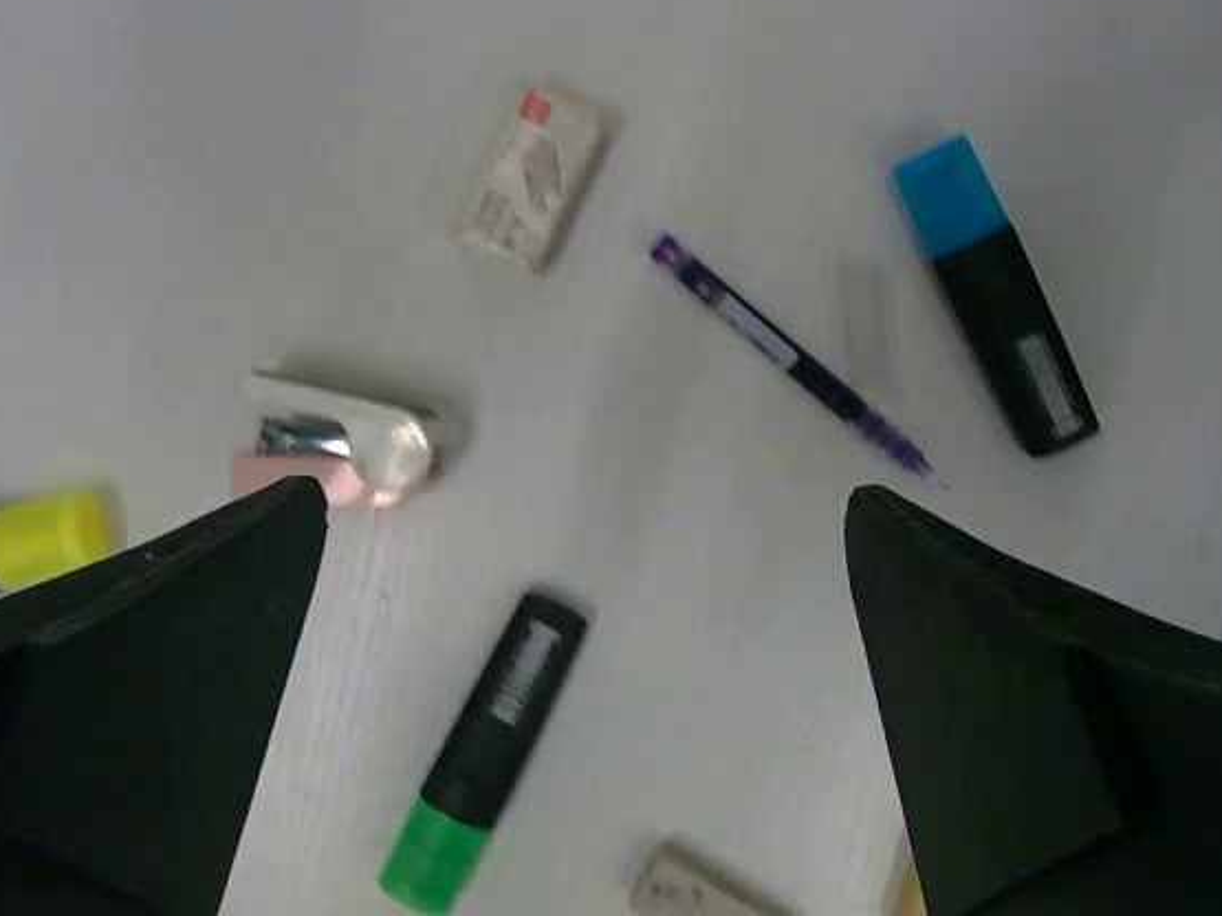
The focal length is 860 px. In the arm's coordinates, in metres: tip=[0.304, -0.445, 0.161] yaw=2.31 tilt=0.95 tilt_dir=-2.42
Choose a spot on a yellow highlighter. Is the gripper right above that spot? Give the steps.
Yellow highlighter: pixel (12, 547)
Spot straight below the gripper: (589, 481)
Error right in the picture ≈ -0.181 m
Error up in the picture ≈ -0.022 m
Picture right, in the arm's axes = (cos(yaw), sin(yaw)) = (cos(2.31), sin(2.31)) = (-0.674, 0.739)
Picture up, in the arm's axes = (-sin(yaw), cos(yaw)) = (-0.739, -0.674)
Move = error right × picture right + error up × picture up = -0.181 × (-0.674, 0.739) + (-0.022) × (-0.739, -0.674) = (0.138, -0.119) m
Goal = tip + move = (0.304, -0.445) + (0.138, -0.119) = (0.442, -0.564) m
Length of the move = √(0.138² + (-0.119)²) = 0.182 m
Lined up (within 0.02 m)? 0.182 ≥ 0.02, so no
